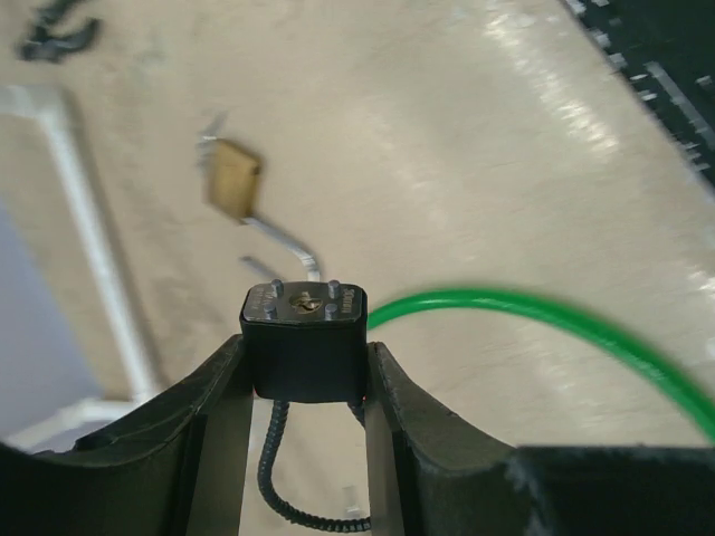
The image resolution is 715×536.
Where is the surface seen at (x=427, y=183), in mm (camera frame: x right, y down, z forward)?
(43, -52, 299)

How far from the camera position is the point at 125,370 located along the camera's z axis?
0.60 m

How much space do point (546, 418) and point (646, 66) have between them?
19.7 centimetres

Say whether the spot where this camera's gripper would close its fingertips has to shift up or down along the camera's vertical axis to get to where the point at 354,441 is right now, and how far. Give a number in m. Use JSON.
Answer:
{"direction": "down", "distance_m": 0.118}

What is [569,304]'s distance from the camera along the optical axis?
26.9 cm

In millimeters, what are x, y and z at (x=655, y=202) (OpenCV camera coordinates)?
(142, -31, 235)

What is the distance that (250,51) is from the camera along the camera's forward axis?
349mm

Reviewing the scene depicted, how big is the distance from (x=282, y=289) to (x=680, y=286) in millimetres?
207

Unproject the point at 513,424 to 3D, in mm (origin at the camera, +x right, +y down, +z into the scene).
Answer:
(99, 100, 309)

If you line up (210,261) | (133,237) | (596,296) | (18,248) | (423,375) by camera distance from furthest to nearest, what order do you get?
(18,248) → (133,237) → (210,261) → (423,375) → (596,296)

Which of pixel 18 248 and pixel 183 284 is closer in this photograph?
pixel 183 284

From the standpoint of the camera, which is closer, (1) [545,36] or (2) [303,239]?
(1) [545,36]

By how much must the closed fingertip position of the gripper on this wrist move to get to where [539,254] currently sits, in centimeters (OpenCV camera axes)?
(11.6, -3.3, 12.4)

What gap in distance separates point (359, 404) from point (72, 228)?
22.82 inches

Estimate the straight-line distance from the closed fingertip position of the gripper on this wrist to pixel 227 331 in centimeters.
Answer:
32.7

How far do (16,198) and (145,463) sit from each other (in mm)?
771

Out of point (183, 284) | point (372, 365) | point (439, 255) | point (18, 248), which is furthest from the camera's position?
point (18, 248)

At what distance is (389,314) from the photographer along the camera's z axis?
33.4 cm

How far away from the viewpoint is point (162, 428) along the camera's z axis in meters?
0.08

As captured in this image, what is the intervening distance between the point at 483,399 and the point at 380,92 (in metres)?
0.21

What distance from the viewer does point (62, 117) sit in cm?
49.3

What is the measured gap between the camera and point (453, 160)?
11.25 inches

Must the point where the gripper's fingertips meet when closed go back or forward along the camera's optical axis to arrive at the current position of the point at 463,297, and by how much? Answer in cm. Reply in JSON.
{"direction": "forward", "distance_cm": 15.1}

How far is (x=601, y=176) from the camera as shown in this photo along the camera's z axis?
0.24 meters

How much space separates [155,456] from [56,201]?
646 mm

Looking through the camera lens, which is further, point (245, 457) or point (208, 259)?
point (208, 259)

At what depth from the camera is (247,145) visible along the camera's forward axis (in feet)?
1.24
